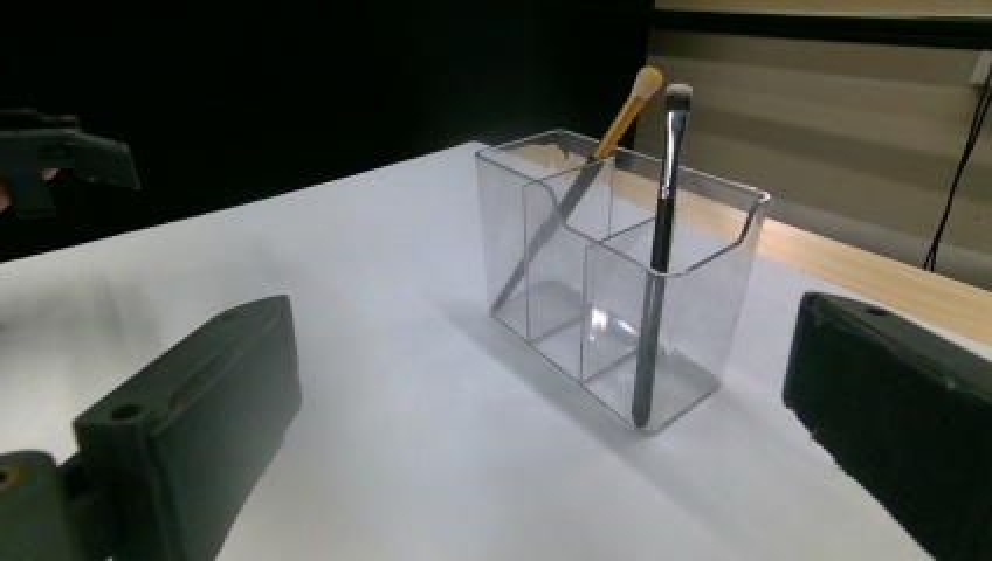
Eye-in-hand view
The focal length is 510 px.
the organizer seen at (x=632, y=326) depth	20 centimeters
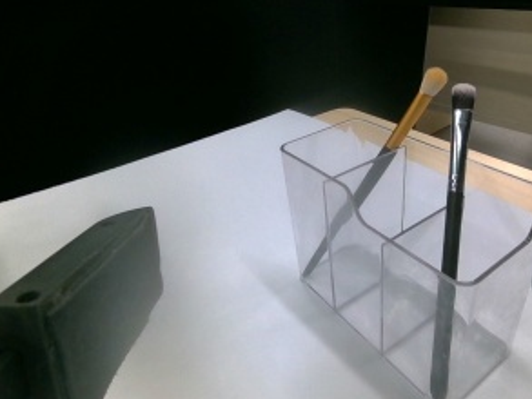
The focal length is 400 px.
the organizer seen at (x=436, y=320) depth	16 centimeters
